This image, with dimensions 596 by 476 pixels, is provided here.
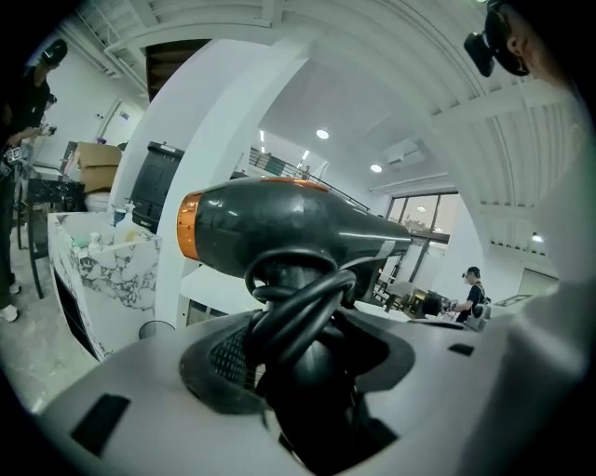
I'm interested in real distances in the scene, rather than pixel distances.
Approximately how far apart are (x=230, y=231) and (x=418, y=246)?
6526mm

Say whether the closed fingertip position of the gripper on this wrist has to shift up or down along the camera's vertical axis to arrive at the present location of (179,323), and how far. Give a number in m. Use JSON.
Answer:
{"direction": "down", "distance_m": 0.520}

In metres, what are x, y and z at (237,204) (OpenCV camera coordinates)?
(-0.041, -0.024, 0.090)

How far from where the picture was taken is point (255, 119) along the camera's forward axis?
28.49 inches

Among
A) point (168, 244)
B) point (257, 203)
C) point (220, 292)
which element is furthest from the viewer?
point (168, 244)

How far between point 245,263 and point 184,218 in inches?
2.33

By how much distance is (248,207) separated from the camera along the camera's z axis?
0.089 metres

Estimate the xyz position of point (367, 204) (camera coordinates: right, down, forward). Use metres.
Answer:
(3.552, -1.817, 6.654)

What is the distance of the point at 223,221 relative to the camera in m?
0.091

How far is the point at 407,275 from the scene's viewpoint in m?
4.535

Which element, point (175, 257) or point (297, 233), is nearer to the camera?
point (297, 233)

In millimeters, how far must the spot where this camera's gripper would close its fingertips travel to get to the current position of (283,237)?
60

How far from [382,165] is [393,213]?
2502 millimetres

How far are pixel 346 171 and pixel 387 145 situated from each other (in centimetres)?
230.7

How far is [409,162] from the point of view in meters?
4.079

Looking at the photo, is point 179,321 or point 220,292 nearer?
point 220,292

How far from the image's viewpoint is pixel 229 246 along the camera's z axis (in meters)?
0.096

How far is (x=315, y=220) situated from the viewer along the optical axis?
0.095 meters

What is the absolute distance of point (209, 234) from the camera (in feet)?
0.305

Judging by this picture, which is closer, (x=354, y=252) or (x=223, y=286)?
(x=354, y=252)

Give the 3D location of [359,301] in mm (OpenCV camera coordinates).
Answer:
(530, 534, 1089)

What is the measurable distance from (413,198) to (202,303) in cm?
786.2

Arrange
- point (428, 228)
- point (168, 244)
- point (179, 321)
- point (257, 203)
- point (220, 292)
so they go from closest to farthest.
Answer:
point (257, 203), point (220, 292), point (168, 244), point (179, 321), point (428, 228)

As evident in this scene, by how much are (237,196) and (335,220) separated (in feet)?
0.237

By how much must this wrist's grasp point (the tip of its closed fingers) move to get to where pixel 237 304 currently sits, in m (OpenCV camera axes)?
(-0.236, 0.195, 0.374)

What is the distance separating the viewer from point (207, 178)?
0.606m

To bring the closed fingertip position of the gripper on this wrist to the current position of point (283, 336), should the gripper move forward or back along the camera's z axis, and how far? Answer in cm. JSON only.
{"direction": "back", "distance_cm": 2.8}
